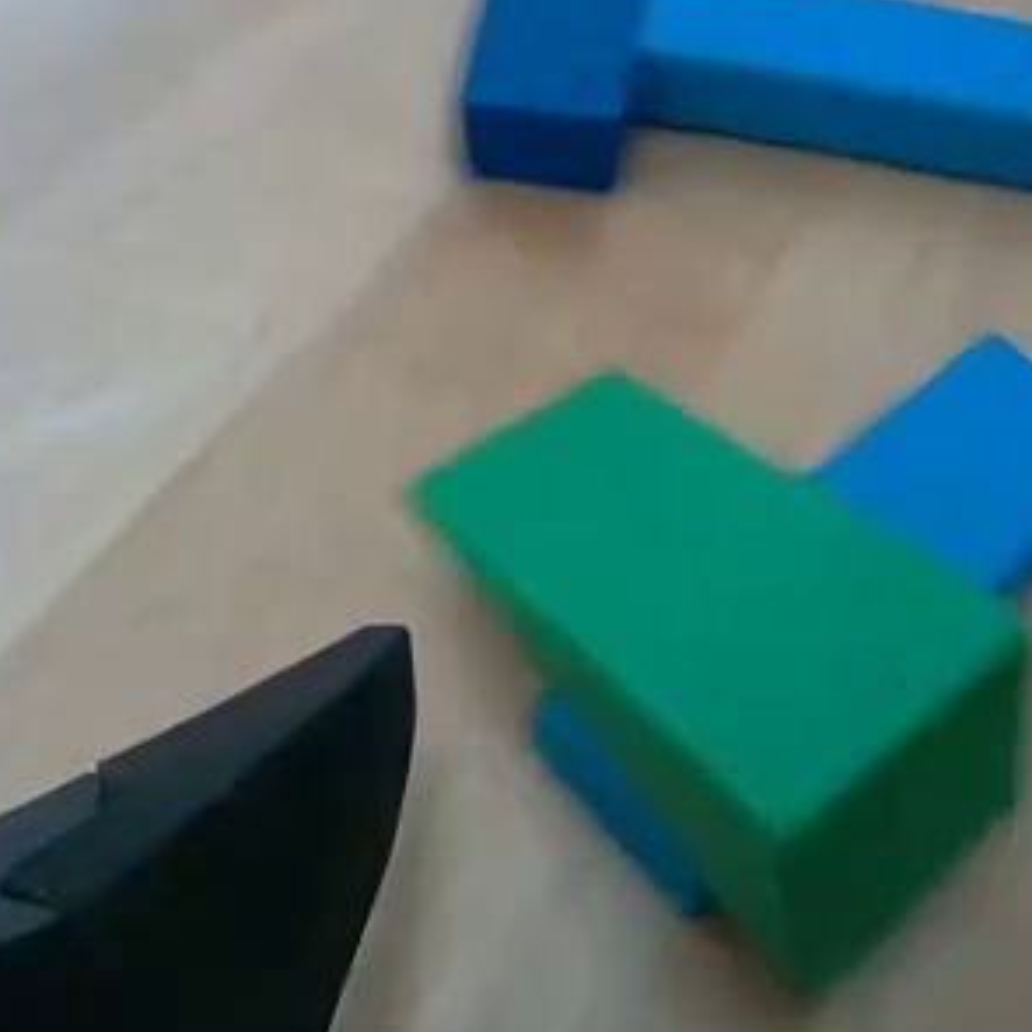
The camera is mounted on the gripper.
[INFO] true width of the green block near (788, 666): 32 mm.
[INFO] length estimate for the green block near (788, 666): 63 mm.
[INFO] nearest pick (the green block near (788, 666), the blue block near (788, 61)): The green block.
